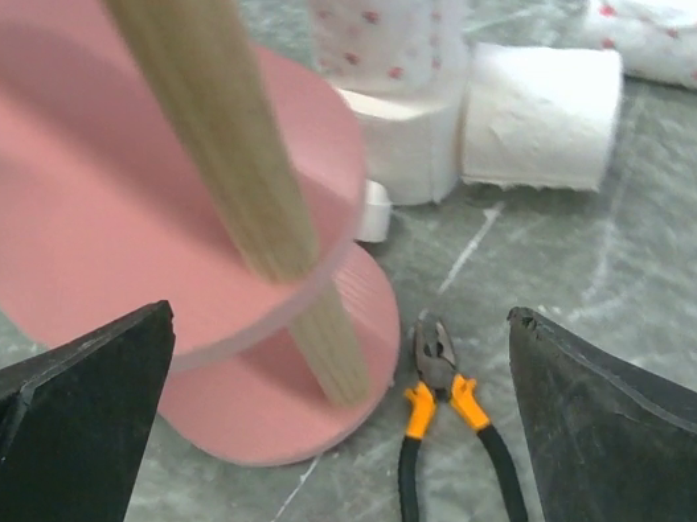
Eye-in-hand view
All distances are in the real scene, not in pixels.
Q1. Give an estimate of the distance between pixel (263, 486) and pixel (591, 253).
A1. Going straight from pixel (263, 486) to pixel (591, 253) covers 289 millimetres.

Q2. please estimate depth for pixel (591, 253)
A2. Seen from the camera, pixel (591, 253) lies at a depth of 429 millimetres.

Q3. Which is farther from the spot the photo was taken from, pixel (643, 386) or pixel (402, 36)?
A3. Between pixel (402, 36) and pixel (643, 386), the one that lies farther from the camera is pixel (402, 36).

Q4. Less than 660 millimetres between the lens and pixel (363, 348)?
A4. yes

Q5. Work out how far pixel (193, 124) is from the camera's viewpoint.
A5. The z-distance from the camera to pixel (193, 124) is 158 millimetres.

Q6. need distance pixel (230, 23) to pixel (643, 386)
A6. Pixel (643, 386) lies at a distance from pixel (230, 23) of about 121 millimetres.

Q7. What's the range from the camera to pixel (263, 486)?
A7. Looking through the camera, pixel (263, 486) is about 378 millimetres away.

